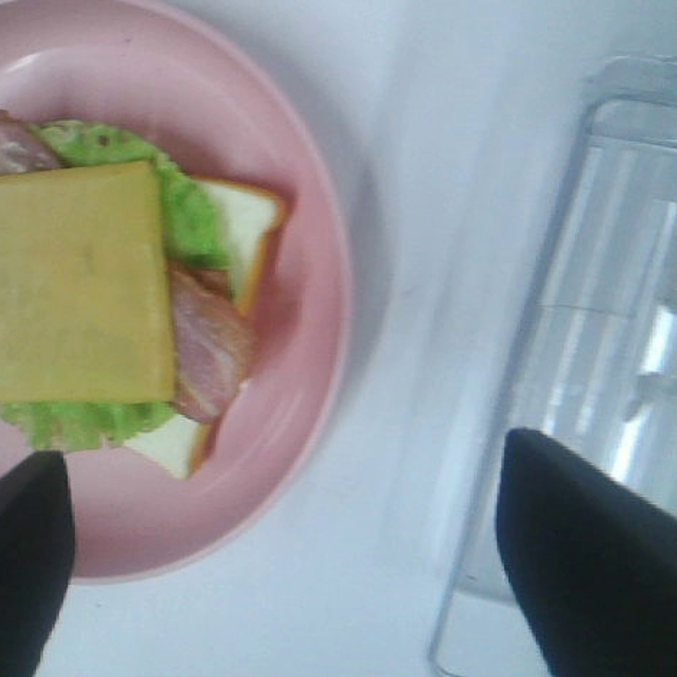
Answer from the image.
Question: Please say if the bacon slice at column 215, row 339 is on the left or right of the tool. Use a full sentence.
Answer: To line up with the bacon slice at column 215, row 339, the gripper must shift left.

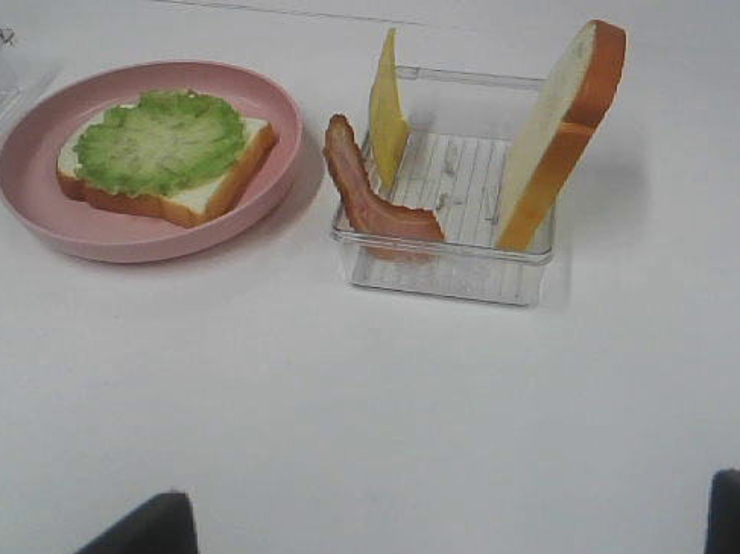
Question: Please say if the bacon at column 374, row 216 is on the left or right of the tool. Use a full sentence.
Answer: To line up with the bacon at column 374, row 216, the gripper must shift left.

